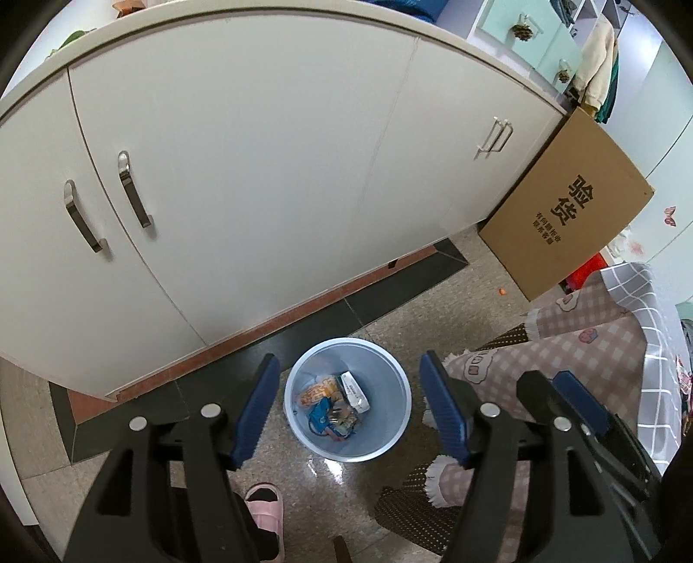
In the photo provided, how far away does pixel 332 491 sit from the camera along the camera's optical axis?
57.1 cm

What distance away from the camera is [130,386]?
0.532 m

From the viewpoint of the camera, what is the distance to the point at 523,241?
1.001 metres

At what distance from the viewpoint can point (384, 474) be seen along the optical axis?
2.036 ft

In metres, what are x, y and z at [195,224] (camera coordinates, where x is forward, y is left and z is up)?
(0.298, 0.199, 0.084)

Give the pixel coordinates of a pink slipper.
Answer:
(266,506)

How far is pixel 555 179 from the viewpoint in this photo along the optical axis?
750 millimetres

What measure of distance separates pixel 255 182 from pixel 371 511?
2.701 ft

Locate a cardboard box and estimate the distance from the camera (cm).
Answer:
(571, 208), 74.0 cm

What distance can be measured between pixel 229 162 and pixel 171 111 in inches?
3.93

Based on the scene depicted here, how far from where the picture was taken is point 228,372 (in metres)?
0.671

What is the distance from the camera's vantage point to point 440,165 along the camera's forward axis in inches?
20.41

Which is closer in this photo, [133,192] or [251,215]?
[133,192]

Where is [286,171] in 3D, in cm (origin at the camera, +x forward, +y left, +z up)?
(31.9, 8.2, 15.5)

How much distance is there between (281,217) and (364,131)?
0.594 ft

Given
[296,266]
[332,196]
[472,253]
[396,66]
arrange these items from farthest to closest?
[472,253] → [296,266] → [332,196] → [396,66]

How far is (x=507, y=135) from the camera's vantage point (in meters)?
0.535

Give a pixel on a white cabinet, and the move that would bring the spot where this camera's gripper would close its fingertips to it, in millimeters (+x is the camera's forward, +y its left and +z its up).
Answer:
(243, 173), offset (150, 127, 174)

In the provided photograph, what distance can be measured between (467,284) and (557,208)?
0.522 metres

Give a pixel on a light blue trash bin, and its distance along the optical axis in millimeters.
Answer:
(392, 442), 437 millimeters

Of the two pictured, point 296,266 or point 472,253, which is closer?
point 296,266
